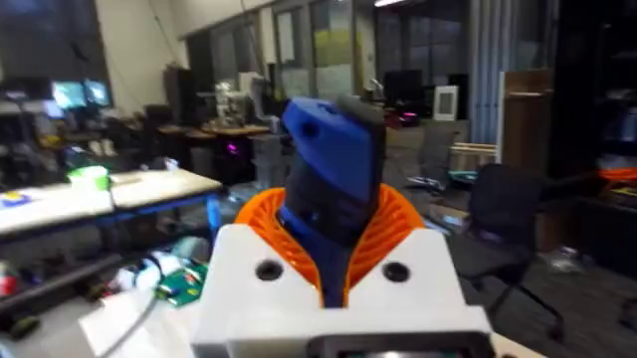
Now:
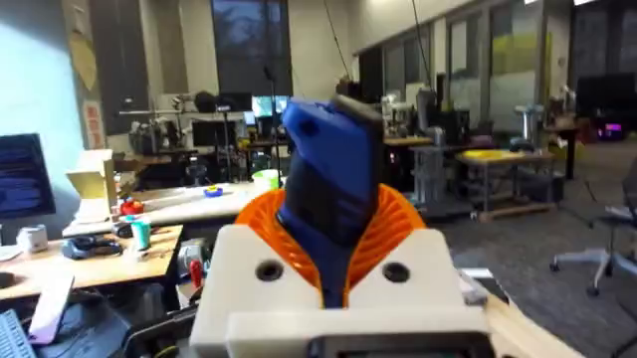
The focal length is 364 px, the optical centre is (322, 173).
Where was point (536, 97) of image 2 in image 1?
[353, 88]
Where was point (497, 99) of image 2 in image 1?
[322, 89]
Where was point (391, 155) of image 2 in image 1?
[230, 145]
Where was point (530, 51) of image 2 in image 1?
[345, 46]
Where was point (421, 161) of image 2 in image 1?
[261, 149]
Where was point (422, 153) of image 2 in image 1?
[261, 142]
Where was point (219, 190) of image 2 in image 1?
[24, 197]
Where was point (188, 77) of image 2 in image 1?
out of view
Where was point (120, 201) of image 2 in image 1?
out of view
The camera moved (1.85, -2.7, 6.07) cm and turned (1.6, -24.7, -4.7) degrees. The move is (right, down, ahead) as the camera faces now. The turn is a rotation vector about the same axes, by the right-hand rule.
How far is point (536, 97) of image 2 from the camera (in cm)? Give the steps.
Same point in image 1: (353, 88)
Lens distortion: small
Without the rotation = (353, 88) rotated by (-1.6, 24.7, 4.7) degrees = (536, 97)
Parallax in x = 536 − 536 = 0 px, too small to triangulate
Estimated depth ≈ 518.5 cm
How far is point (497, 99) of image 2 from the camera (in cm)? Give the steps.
Same point in image 1: (322, 89)
Lens distortion: small
Without the rotation = (322, 89) rotated by (-1.6, 24.7, 4.7) degrees = (496, 99)
Parallax in x = 496 − 497 = -1 px, too small to triangulate
Estimated depth ≈ 565.6 cm
